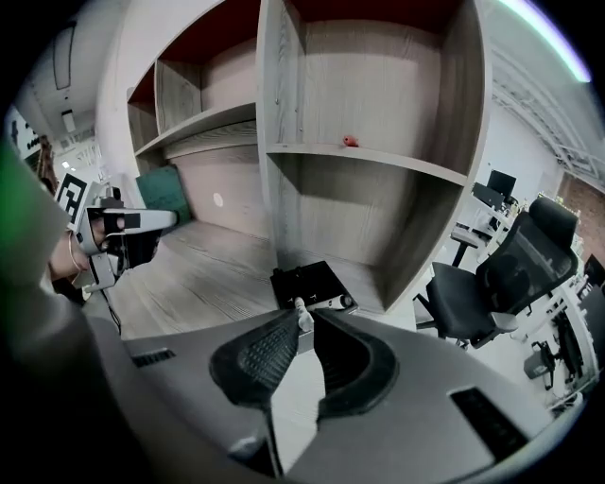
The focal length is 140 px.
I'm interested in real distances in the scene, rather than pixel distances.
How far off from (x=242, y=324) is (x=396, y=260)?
0.322m

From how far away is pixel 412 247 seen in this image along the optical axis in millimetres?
225

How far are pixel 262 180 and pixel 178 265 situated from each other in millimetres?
390

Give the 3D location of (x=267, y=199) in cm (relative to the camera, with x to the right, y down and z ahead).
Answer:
(-6.1, -6.2, 20.7)

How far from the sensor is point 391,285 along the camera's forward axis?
278mm

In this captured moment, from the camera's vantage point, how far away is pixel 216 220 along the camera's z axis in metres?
0.500

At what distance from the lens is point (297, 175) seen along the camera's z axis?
0.281m

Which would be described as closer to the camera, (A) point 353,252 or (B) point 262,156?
(B) point 262,156

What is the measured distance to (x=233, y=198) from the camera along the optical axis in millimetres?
408

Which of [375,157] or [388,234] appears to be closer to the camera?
[375,157]

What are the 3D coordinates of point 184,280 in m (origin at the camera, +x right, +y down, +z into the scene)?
(-0.324, 0.105, 0.303)

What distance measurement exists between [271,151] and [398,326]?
38.0 cm

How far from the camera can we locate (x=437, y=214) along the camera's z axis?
16.0 centimetres

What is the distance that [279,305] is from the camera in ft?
0.534

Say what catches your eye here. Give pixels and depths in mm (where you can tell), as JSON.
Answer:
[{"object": "black tray", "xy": [308, 282], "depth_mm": 190}, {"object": "desk", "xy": [207, 265], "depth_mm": 351}, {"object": "white pen", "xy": [300, 310]}]

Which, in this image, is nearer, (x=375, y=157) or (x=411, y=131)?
(x=375, y=157)

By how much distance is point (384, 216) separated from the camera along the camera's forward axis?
0.288m

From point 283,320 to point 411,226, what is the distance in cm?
28.7
